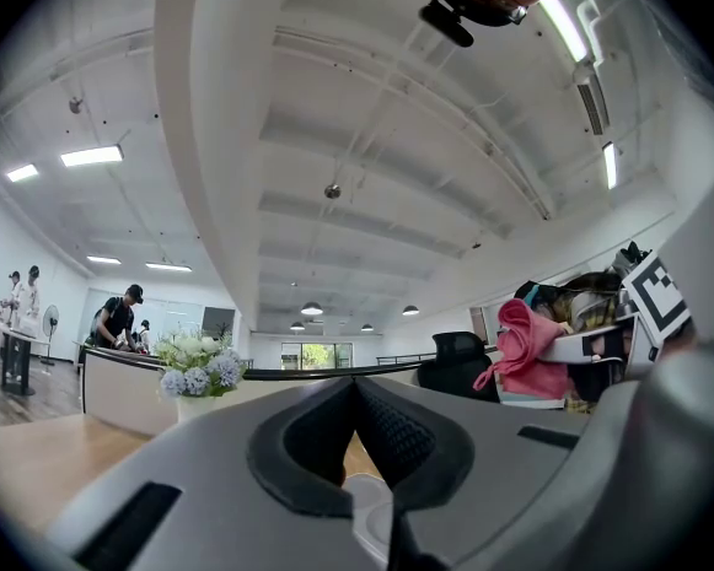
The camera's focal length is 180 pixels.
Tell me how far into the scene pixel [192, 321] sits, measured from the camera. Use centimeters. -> ~358.0 centimeters
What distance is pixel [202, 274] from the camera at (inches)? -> ~155.2 inches
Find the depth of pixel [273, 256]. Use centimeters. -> ~394.9 centimeters
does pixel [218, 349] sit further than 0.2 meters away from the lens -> Yep
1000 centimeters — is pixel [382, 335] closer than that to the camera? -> Yep
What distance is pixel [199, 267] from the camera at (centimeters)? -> ~379.9 centimeters
